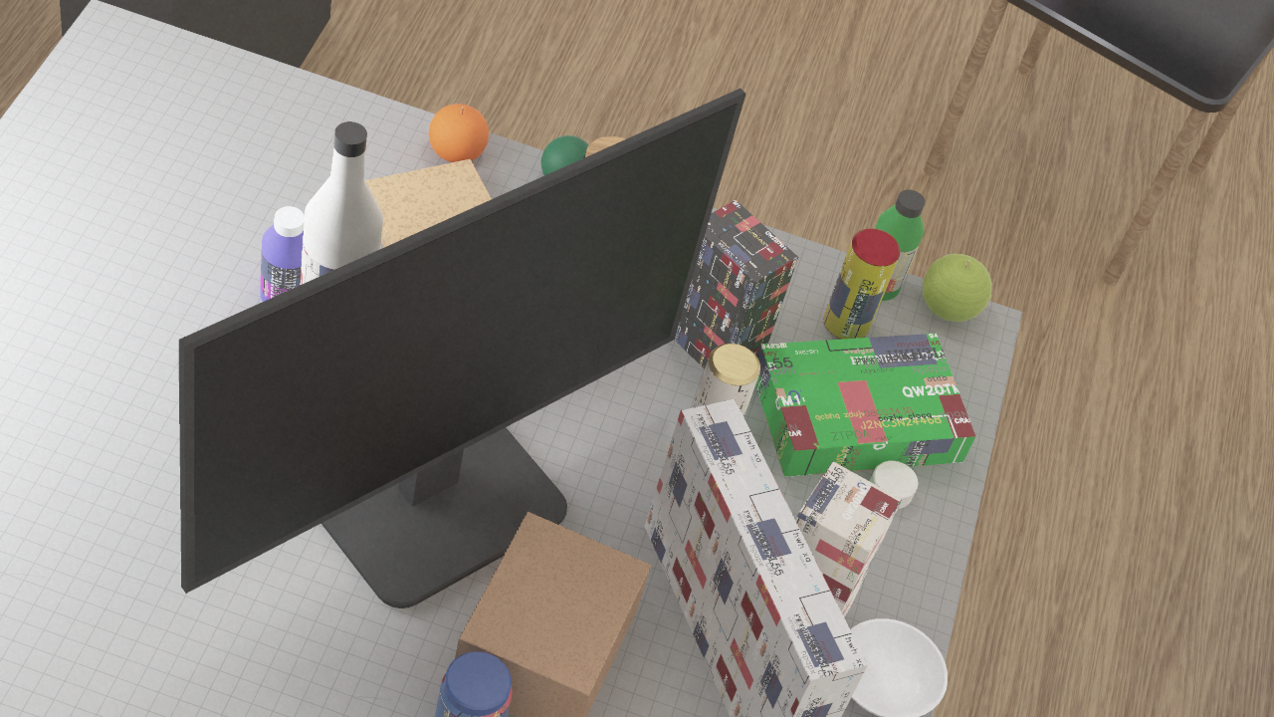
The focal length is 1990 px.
Query: Estimate the camera's range to the point at 709,276. Report lengths in feet.
Result: Approximately 6.7 feet.
Query: Estimate the camera's range to the monitor @ 440,367. Report lengths in feet.
Result: Approximately 5.8 feet.
Query: Estimate the camera's range to the can @ 861,284. Report lengths in feet.
Result: Approximately 7.0 feet.
